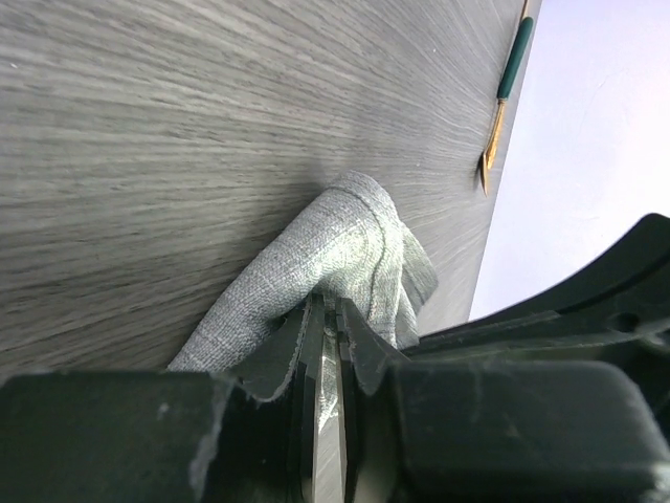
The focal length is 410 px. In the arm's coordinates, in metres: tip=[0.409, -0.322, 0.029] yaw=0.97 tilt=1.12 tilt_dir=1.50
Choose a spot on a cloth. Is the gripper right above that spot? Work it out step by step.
Cloth: at (348, 246)
Going straight down, the gripper lands at: (326, 304)
Gap right in the picture ≈ -0.007 m (as if seen from straight overhead; perspective puts the point's pixel right of the landing spot)
Gap up in the picture ≈ 0.028 m
Picture right, in the arm's axes = (cos(yaw), sin(yaw)) = (cos(0.97), sin(0.97)) = (0.565, 0.825)
Picture up, in the arm's axes = (-sin(yaw), cos(yaw)) = (-0.825, 0.565)
Move = gap right · picture right + gap up · picture up = -0.007 · (0.565, 0.825) + 0.028 · (-0.825, 0.565) = (-0.027, 0.010) m
New position = tip + move = (0.409, -0.322) + (-0.027, 0.010) = (0.382, -0.312) m
Length of the move = √((-0.027)² + 0.010²) = 0.029 m
Lined up (within 0.02 m)? 0.029 ≥ 0.02, so no
